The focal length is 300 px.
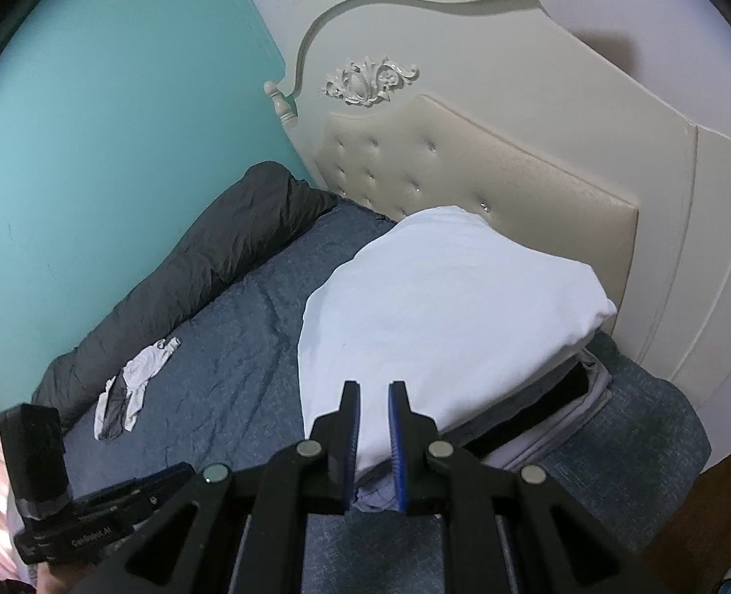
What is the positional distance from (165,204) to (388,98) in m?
1.04

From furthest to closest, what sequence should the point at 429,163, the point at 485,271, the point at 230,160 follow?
1. the point at 230,160
2. the point at 429,163
3. the point at 485,271

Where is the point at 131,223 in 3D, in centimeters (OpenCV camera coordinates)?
(-100.4, -32.9, 98.1)

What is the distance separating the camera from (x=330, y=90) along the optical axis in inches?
24.58

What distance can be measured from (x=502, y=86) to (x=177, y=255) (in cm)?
113.7

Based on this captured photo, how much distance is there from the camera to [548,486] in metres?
0.06

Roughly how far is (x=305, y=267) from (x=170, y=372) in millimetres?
565

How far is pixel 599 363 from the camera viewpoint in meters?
0.25

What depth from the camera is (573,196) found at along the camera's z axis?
0.28 metres

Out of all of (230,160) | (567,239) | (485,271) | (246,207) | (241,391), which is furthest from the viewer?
(230,160)

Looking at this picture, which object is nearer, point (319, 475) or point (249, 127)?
point (319, 475)

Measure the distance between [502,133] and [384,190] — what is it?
425mm

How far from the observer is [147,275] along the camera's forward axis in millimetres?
1108

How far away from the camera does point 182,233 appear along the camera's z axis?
1120mm

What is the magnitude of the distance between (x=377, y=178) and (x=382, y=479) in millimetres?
680

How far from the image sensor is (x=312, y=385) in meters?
0.24

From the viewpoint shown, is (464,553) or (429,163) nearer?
(464,553)

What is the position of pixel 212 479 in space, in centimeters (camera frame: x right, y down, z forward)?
(-4.3, 5.0, 6.5)

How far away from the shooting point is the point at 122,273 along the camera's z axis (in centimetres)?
103.9

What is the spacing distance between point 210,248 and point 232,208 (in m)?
0.16

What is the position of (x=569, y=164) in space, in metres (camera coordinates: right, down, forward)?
(0.239, -0.162, 0.273)

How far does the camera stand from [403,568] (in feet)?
0.83

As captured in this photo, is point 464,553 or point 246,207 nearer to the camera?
point 464,553
